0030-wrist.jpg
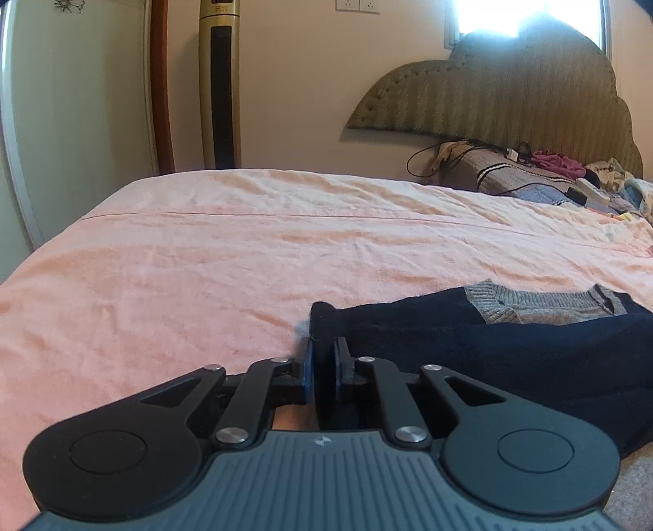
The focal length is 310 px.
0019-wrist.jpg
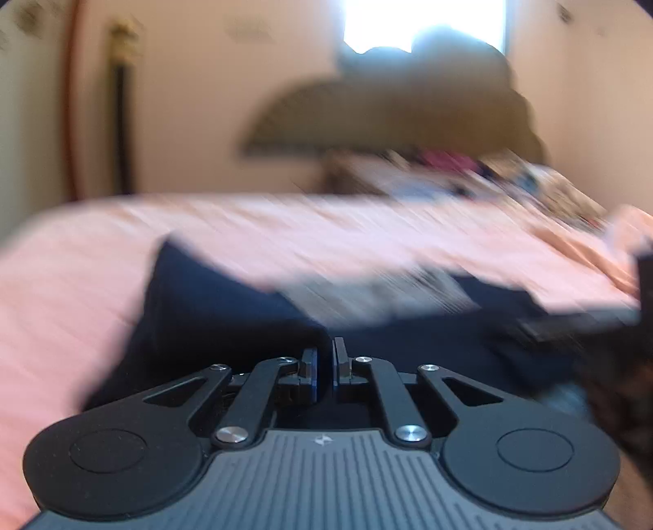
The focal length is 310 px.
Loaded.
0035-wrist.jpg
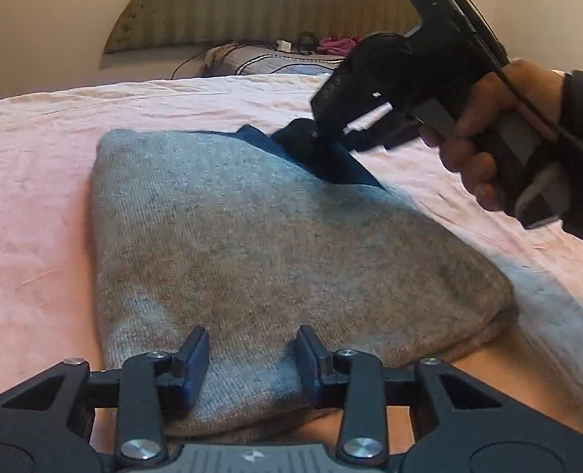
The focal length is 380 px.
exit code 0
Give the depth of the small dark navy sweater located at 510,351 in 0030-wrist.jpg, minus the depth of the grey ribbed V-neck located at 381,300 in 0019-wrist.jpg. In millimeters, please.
-129 mm
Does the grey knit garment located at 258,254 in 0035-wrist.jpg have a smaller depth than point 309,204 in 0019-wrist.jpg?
yes
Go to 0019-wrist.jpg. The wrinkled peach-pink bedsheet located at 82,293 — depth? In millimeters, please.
233 mm
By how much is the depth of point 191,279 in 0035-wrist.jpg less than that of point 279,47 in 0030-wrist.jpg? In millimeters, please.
679 mm
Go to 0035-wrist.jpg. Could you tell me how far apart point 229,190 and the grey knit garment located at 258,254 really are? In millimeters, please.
48 mm
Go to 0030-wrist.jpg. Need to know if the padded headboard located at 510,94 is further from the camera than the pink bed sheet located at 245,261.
yes
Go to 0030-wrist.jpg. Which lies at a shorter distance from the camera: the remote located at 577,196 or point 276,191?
point 276,191
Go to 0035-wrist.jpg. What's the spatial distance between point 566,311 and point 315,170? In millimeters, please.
207 mm
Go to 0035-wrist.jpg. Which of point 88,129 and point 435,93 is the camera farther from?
point 88,129
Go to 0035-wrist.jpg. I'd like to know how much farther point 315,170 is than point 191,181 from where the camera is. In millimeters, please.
62 mm
